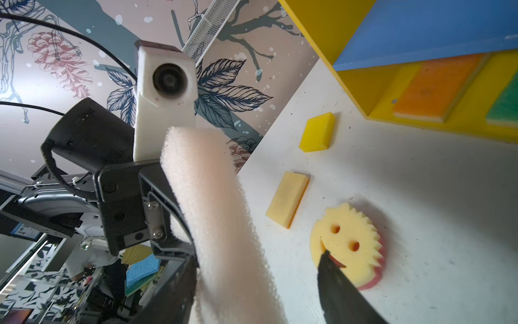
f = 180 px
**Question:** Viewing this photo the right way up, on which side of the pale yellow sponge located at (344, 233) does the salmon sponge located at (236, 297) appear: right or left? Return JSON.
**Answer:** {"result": "left"}

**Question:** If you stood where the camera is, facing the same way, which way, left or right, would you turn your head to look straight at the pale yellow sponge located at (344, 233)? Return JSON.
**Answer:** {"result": "right"}

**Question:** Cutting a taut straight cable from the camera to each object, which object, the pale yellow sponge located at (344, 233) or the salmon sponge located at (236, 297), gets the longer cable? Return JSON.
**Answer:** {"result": "the pale yellow sponge"}

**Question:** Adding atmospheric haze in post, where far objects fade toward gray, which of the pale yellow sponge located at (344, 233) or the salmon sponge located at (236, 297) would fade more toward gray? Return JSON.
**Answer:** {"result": "the pale yellow sponge"}

